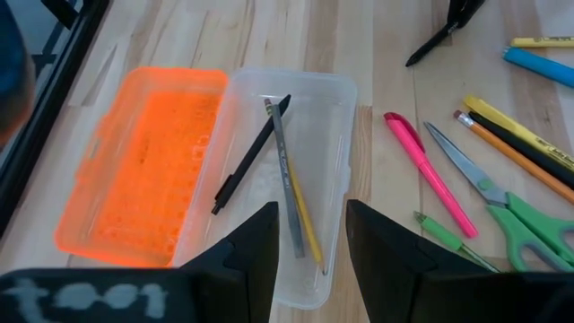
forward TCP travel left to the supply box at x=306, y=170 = 17.7cm
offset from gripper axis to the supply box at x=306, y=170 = 0.6cm right, 5.0cm down
